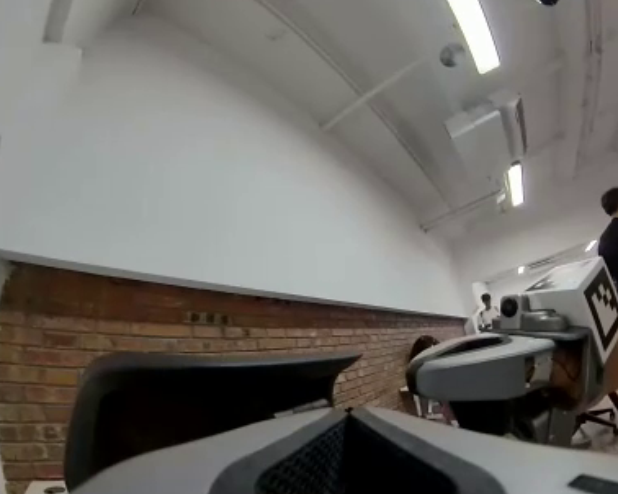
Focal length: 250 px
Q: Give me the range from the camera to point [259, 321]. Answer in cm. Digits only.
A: 123.5
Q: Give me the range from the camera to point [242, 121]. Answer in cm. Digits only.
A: 157.9
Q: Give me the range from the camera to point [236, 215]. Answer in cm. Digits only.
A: 127.9
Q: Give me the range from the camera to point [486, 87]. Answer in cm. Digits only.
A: 206.8
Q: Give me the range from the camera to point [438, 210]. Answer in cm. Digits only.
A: 377.4
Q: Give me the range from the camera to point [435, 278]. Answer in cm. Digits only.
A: 328.7
